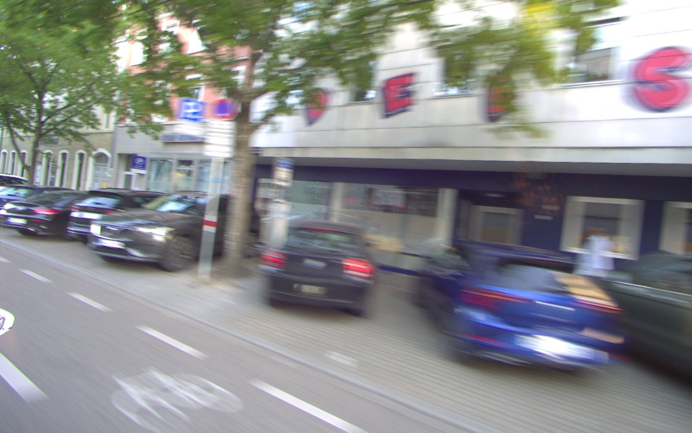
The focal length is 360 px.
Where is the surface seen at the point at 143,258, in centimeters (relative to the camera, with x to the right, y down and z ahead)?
(-397, 61, 691)

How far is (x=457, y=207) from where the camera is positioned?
988 centimetres

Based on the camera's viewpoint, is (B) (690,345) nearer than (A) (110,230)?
Yes

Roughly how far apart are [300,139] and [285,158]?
3.17 m

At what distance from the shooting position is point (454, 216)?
390 inches

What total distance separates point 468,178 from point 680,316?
238 inches

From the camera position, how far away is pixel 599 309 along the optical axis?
3.86 m

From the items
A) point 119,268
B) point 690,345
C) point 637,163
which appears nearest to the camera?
point 690,345

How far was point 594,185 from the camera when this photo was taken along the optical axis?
8.25m

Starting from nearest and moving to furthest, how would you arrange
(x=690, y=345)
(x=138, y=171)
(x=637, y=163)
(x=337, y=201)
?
(x=690, y=345), (x=637, y=163), (x=337, y=201), (x=138, y=171)

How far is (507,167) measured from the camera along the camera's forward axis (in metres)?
8.65

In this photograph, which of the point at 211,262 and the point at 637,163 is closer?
the point at 637,163

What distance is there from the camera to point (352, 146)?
11712 mm

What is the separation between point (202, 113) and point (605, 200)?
355 inches

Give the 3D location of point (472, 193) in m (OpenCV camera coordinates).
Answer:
(3.72, -0.92, 10.63)

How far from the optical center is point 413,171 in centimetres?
1062

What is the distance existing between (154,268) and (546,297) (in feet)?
24.9

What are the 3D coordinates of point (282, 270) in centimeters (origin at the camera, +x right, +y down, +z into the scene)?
(-98, 63, 531)

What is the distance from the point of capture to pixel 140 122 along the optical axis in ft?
49.3

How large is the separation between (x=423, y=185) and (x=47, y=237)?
11.3m

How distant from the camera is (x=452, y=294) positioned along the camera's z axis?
4.74m

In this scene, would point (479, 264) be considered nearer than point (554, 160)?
Yes

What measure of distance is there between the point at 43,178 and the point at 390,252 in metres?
27.1
